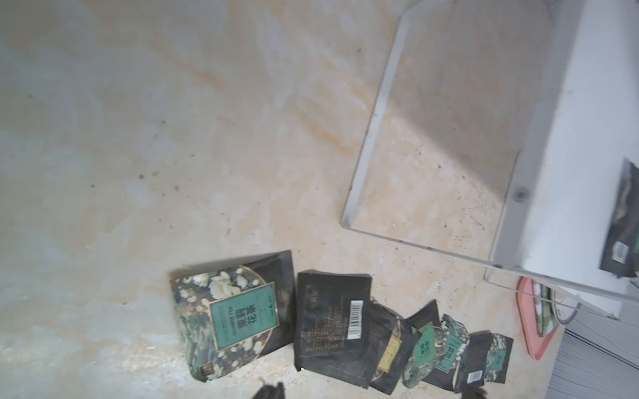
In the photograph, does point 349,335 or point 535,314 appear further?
point 535,314

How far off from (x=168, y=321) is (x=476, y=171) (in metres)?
0.376

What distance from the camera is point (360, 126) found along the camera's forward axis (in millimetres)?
274

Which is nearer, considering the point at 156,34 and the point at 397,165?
the point at 156,34

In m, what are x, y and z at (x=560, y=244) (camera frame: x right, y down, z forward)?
(0.147, 0.025, 0.153)

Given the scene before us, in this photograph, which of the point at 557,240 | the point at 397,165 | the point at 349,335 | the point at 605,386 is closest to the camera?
the point at 557,240

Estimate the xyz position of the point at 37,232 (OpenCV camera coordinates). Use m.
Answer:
(-0.150, 0.018, 0.176)

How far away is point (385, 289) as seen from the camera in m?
0.303

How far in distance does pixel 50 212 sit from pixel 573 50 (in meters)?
0.293

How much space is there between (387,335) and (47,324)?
0.268m

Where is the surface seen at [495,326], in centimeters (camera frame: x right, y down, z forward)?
(29.9, 20.1, 42.5)

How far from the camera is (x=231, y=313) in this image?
0.731 ft

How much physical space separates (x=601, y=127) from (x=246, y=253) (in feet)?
0.862

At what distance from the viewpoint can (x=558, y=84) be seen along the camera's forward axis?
0.141 metres

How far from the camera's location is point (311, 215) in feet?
0.834

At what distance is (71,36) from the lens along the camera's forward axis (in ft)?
0.598

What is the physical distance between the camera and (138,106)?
0.196 meters

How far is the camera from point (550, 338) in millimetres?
521

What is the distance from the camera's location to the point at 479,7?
34.6 cm

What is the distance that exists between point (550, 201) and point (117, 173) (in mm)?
251

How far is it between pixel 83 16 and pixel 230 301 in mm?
178

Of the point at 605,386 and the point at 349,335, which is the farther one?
the point at 605,386

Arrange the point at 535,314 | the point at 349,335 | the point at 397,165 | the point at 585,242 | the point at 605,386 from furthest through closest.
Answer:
the point at 605,386 → the point at 535,314 → the point at 397,165 → the point at 349,335 → the point at 585,242
